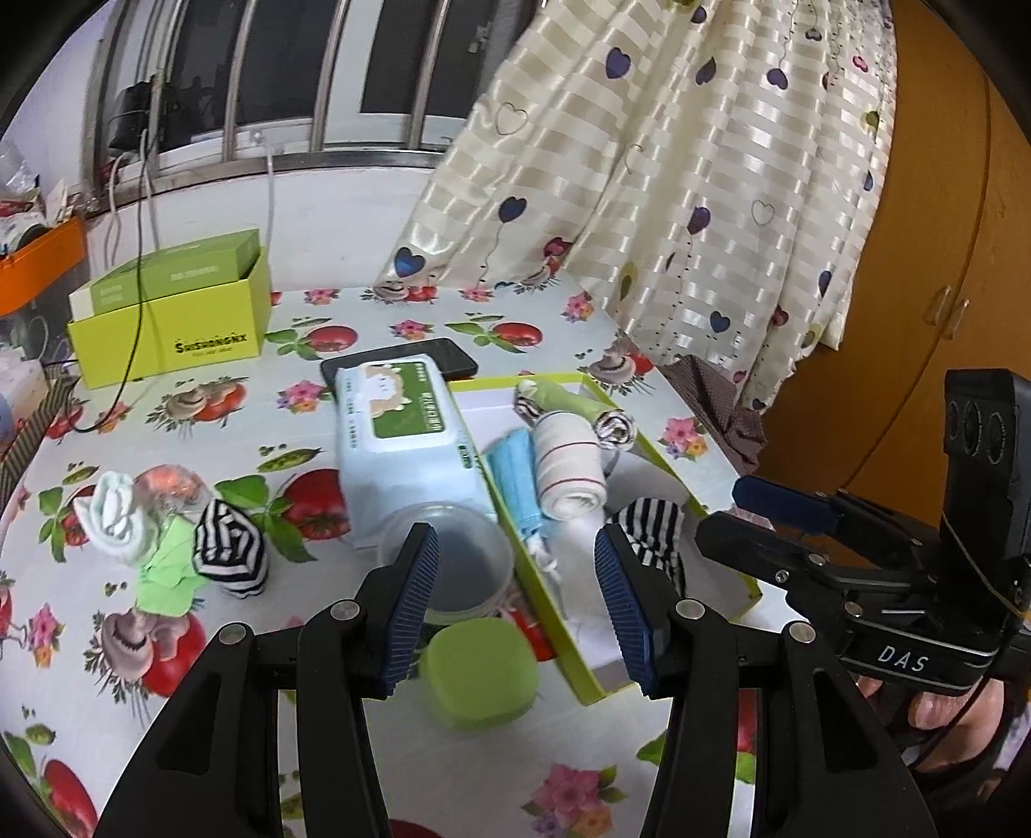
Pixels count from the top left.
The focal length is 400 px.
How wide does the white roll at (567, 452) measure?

Measured across, the white roll at (567, 452) comes to 44 mm.

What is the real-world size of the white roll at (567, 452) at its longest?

In the real world, the longest dimension of the white roll at (567, 452) is about 75 mm.

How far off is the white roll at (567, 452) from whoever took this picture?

The white roll at (567, 452) has a depth from the camera of 259 mm.

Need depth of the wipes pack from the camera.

The wipes pack appears at a camera distance of 240 mm.

